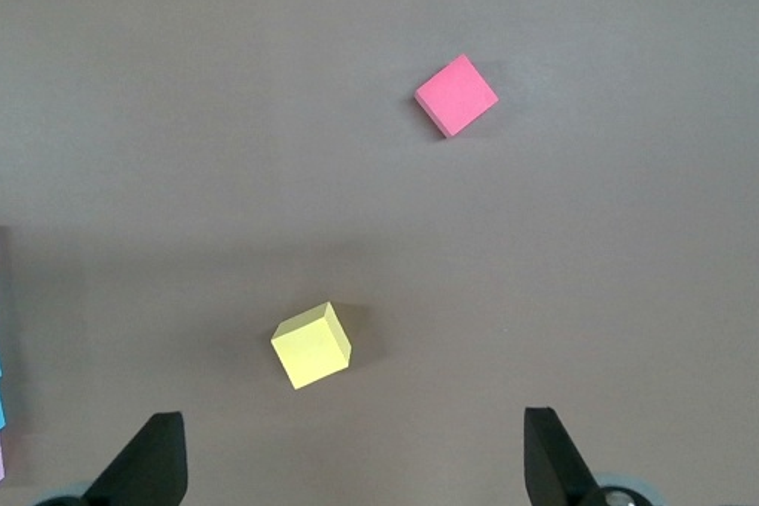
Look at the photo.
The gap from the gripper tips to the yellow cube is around 448 millimetres.
